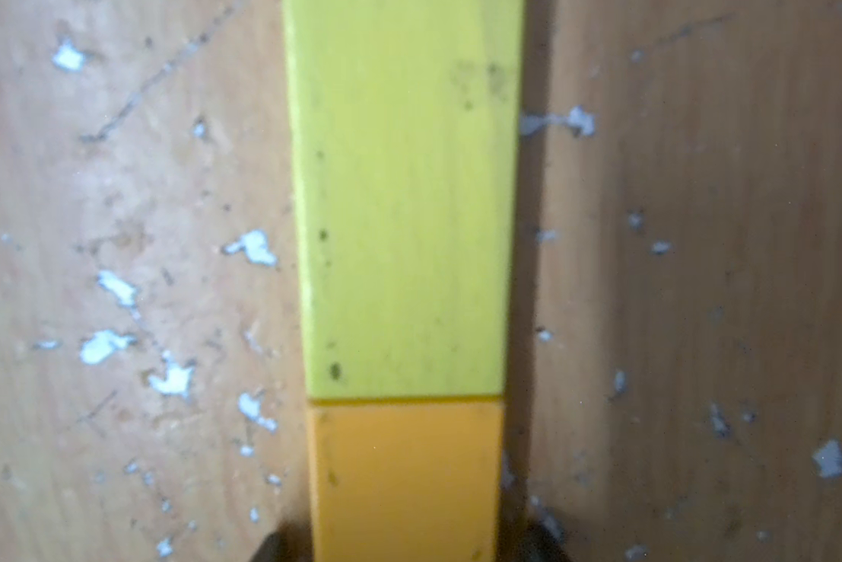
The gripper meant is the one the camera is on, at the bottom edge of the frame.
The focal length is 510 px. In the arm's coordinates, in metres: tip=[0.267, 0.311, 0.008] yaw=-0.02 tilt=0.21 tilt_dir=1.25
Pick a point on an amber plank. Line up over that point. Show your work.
Amber plank: pixel (405, 525)
Where the gripper would land: (394, 556)
Error right in the picture ≈ 0.001 m
Error up in the picture ≈ 0.018 m
Picture right, in the arm's axes = (cos(yaw), sin(yaw)) = (cos(-0.02), sin(-0.02)) = (1.000, -0.020)
Picture up, in the arm's axes = (-sin(yaw), cos(yaw)) = (0.020, 1.000)
Move = error right × picture right + error up × picture up = 0.001 × (1.000, -0.020) + 0.018 × (0.020, 1.000) = (0.001, 0.018) m
Target = tip + move = (0.267, 0.311) + (0.001, 0.018) = (0.268, 0.329) m
Length of the move = √(0.001² + 0.018²) = 0.018 m
Lined up already (within 0.02 m)? 0.018 < 0.02, so yes
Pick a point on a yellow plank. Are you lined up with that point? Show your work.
Yellow plank: pixel (405, 129)
Where the gripper would land: (394, 556)
Error right in the picture ≈ 0.000 m
Error up in the picture ≈ 0.073 m
Picture right, in the arm's axes = (cos(yaw), sin(yaw)) = (cos(-0.02), sin(-0.02)) = (1.000, -0.020)
Picture up, in the arm's axes = (-sin(yaw), cos(yaw)) = (0.020, 1.000)
Move = error right × picture right + error up × picture up = 0.000 × (1.000, -0.020) + 0.073 × (0.020, 1.000) = (0.001, 0.073) m
Target = tip + move = (0.267, 0.311) + (0.001, 0.073) = (0.268, 0.384) m
Length of the move = √(0.001² + 0.073²) = 0.073 m
Lined up (within 0.02 m)? 0.073 ≥ 0.02, so no
